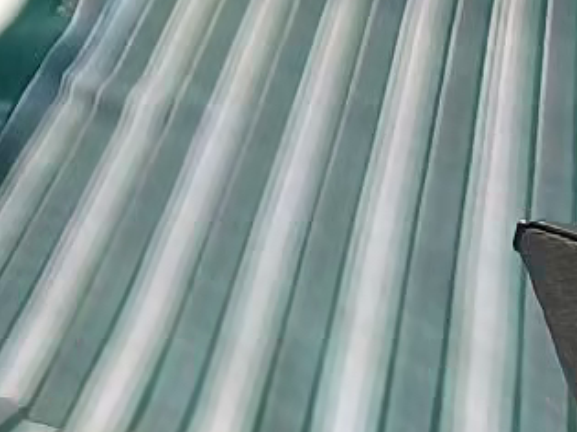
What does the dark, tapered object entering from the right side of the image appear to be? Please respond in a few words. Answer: A gripper finger
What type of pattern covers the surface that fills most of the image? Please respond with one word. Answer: Stripes
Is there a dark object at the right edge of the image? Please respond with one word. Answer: Yes
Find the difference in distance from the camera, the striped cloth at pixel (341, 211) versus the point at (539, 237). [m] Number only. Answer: 0.119
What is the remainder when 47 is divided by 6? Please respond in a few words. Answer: The remainder is 5
